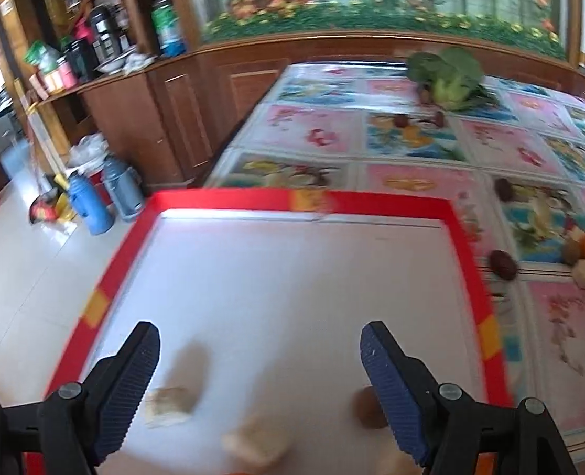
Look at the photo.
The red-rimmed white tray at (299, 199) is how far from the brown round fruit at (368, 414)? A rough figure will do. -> Approximately 17 cm.
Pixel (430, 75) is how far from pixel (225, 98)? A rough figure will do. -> Approximately 115 cm.
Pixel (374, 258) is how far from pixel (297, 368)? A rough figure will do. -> Approximately 10 cm.
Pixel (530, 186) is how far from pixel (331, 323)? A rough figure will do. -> Approximately 29 cm.
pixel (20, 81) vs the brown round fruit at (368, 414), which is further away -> Pixel (20, 81) is further.
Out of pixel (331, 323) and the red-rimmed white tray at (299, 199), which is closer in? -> Should be pixel (331, 323).
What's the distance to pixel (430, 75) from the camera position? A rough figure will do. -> 42 cm, roughly.
